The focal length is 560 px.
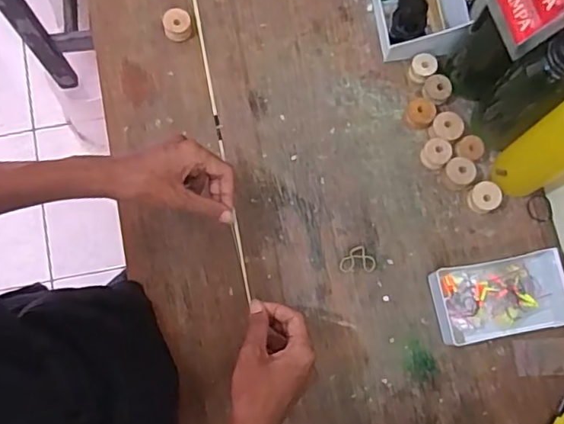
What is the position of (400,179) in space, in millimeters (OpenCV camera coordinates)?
(139, -37, 658)

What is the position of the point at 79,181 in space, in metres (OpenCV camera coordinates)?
(-0.178, -0.026, 0.491)

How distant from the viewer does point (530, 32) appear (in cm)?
51.1

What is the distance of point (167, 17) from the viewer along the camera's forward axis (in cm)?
67.8

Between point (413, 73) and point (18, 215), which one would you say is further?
point (18, 215)

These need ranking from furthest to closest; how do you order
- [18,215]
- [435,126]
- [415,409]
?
[18,215], [435,126], [415,409]

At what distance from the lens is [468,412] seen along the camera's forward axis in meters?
0.60

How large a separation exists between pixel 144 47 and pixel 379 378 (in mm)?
483

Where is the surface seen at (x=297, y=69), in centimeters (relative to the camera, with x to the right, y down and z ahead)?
(1.9, -17.4, 69.4)

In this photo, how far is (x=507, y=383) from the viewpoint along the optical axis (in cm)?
60.8

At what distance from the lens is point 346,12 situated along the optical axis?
0.71 m

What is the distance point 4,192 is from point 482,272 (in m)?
0.49

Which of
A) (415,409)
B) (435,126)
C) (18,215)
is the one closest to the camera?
(415,409)

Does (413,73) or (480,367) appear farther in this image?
(413,73)

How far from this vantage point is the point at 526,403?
1.978ft

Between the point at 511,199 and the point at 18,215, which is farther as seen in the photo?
the point at 18,215

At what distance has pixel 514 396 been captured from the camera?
60.4cm

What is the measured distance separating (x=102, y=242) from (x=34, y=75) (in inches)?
16.83

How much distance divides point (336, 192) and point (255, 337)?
0.22 m

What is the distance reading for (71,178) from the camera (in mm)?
487

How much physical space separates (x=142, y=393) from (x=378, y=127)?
0.40 meters

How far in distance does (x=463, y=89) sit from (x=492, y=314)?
26.7cm

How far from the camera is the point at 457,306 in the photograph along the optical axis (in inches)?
24.50
